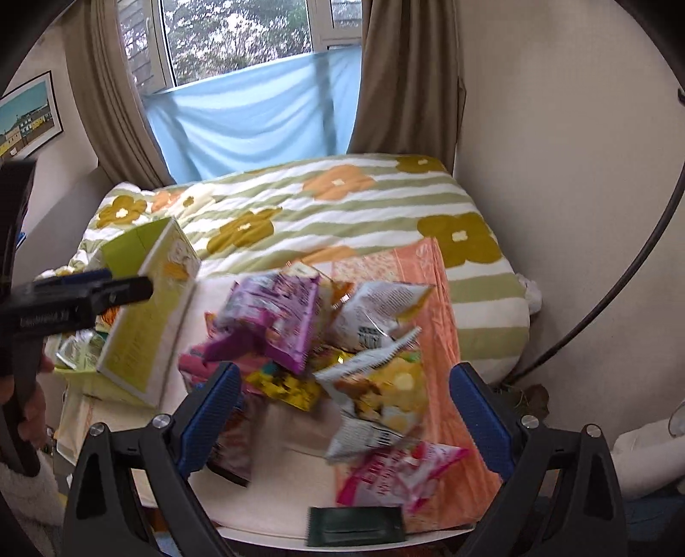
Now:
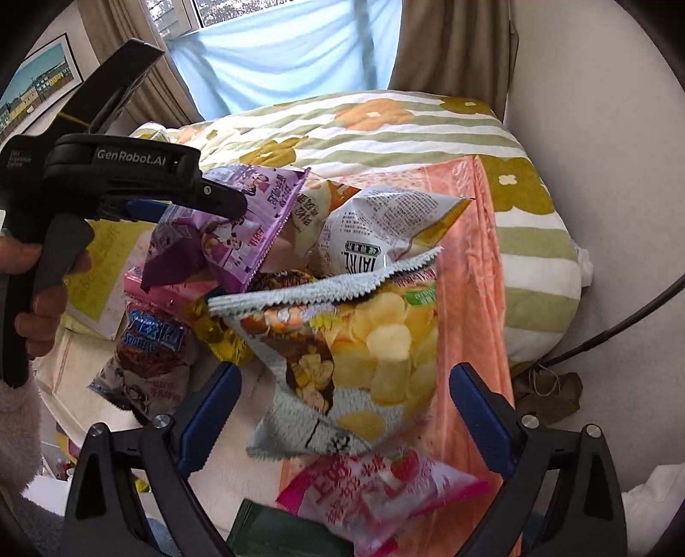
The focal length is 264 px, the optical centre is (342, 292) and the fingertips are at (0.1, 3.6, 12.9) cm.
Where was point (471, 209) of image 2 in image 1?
[435, 290]
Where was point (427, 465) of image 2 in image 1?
[430, 446]
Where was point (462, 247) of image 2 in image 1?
[429, 315]
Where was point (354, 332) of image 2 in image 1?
[387, 380]
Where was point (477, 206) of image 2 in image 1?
[437, 287]
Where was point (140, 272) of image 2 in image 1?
[198, 353]
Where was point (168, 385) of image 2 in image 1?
[237, 437]
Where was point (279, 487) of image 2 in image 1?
[335, 491]
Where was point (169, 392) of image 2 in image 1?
[239, 441]
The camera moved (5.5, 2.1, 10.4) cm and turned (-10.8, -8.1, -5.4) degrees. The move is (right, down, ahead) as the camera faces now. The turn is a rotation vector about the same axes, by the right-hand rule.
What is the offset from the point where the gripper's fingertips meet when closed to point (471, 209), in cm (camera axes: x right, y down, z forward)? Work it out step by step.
Match in image 1: (435, 290)
Lens distortion: too large to triangulate
Depth by eye ≈ 20.5 cm
Right of the camera ≈ 11.4 cm
Down from the camera ≈ -7.3 cm
Offset = (right, down, depth) - fingertips = (11.4, -7.3, 20.5) - (0.1, 3.6, 12.9) = (11.3, -10.9, 7.6) cm
Is that point where the fingertips would close? no
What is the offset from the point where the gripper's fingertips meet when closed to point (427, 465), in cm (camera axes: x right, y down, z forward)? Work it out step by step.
Match in image 1: (430, 446)
Lens distortion: too large to triangulate
Depth by eye ≈ 11.2 cm
Right of the camera ≈ 4.4 cm
Down from the camera ≈ 9.1 cm
Offset = (right, down, depth) - fingertips = (4.4, 9.1, 11.2) - (0.1, 3.6, 12.9) = (4.3, 5.5, -1.7) cm
Is that point where the fingertips would close? no
